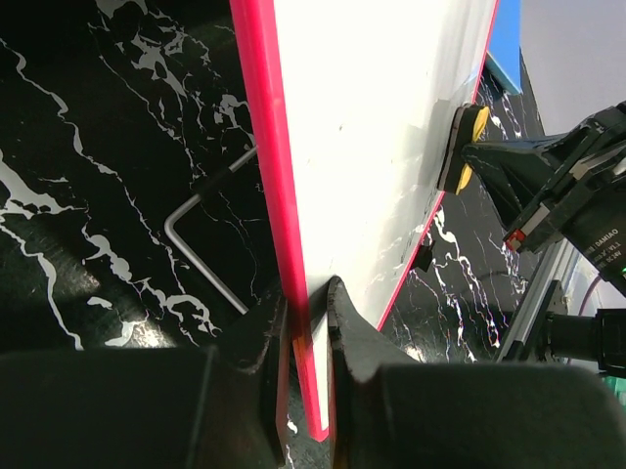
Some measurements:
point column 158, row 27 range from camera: 22.1 centimetres
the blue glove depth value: Can't see any blue glove
